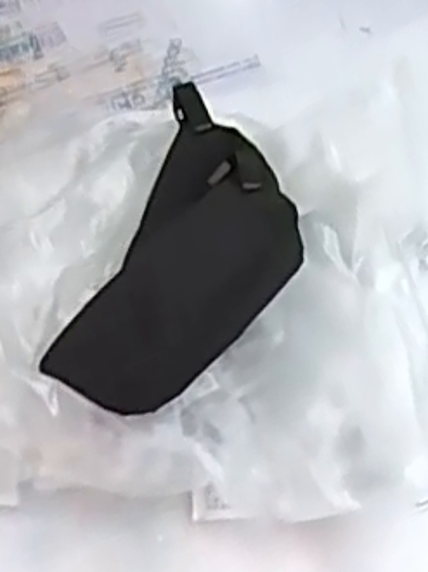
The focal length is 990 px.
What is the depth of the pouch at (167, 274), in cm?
67.8
